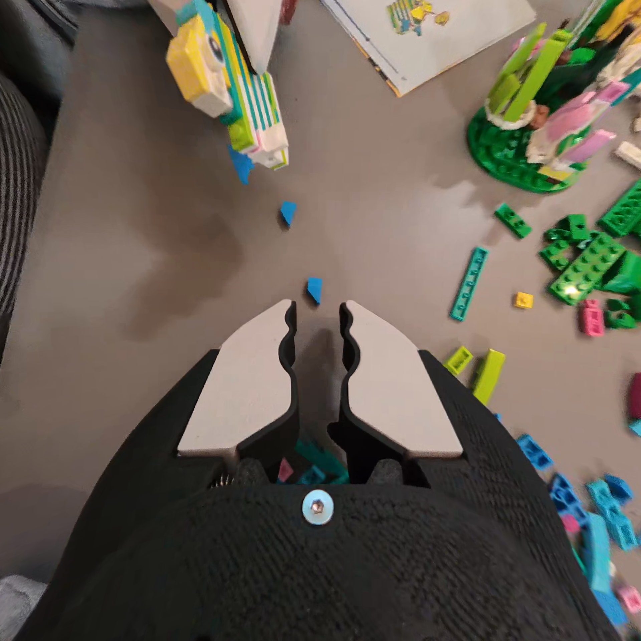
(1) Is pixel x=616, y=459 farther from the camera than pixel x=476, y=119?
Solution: No.
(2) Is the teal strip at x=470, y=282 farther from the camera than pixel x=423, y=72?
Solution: No.
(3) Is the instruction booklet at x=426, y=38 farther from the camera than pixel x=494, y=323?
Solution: Yes.
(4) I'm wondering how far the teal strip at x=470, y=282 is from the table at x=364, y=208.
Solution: 0.079 meters.
